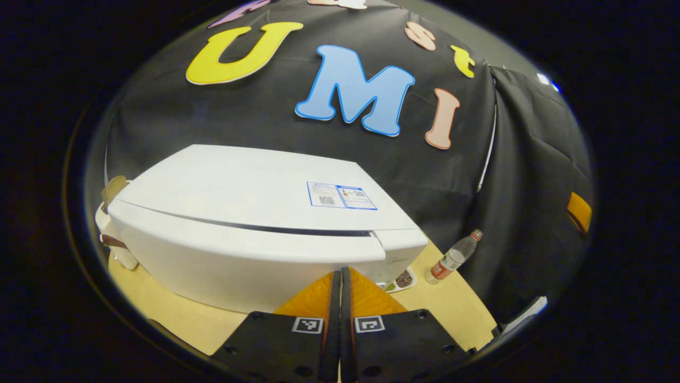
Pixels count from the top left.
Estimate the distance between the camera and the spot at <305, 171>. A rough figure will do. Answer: ~28 cm
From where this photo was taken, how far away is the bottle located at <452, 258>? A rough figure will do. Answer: ~36 cm
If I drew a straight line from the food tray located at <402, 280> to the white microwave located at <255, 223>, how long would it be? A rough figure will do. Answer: ~46 cm
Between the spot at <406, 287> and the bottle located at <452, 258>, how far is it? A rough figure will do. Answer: ~16 cm
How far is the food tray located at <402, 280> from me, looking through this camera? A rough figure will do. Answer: ~42 cm
